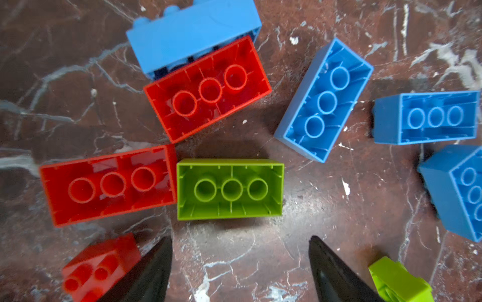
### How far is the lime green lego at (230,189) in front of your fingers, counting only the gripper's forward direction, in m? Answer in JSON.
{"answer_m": 0.027}

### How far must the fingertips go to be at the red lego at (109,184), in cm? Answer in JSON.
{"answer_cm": 8.0}

